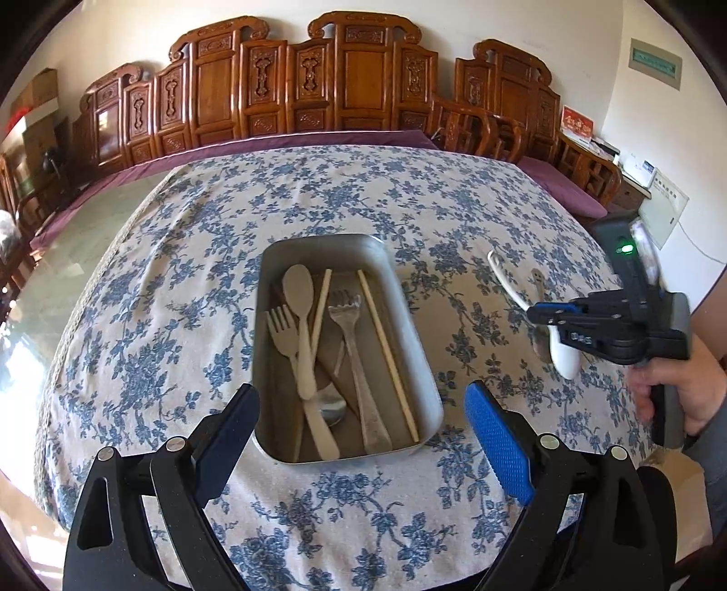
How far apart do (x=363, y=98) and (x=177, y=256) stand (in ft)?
3.809

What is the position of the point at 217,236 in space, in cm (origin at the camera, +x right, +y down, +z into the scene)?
(-21.1, -10.7, 35.8)

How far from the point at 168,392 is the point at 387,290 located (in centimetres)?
24.2

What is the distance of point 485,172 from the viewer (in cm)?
59.7

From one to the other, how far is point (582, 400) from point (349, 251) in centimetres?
31.2

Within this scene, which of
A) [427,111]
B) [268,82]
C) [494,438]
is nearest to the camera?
[494,438]

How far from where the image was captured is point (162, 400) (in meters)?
0.203

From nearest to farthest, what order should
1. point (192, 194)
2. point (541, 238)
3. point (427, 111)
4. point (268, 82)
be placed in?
point (541, 238) < point (192, 194) < point (268, 82) < point (427, 111)

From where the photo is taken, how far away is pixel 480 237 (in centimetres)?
39.5

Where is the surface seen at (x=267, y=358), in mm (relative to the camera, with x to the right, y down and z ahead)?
(-82, 42, 229)

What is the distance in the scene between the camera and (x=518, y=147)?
71.6cm

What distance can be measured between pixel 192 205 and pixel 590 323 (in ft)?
1.877

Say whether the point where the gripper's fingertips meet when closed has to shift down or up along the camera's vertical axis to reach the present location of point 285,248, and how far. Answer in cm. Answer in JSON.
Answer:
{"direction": "up", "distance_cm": 9.7}

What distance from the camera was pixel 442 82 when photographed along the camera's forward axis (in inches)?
39.61

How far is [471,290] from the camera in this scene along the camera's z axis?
317mm

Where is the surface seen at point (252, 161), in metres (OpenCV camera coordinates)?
(-0.256, -0.342, 0.547)

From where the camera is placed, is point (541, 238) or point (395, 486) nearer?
point (395, 486)

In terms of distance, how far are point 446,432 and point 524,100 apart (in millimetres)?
1689

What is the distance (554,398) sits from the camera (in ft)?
0.752

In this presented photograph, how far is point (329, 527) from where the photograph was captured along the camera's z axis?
6.19 inches

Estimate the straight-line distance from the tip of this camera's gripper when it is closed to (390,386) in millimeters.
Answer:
112

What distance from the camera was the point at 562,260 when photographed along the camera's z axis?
1.257 ft

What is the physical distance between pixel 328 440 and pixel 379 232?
0.283 meters

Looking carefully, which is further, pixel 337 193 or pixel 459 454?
pixel 337 193

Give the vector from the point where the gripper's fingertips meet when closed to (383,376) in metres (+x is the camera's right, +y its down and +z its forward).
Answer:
(0.018, 0.024, 0.110)

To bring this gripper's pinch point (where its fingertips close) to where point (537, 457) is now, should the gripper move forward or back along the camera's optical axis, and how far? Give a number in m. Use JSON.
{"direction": "back", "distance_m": 0.066}
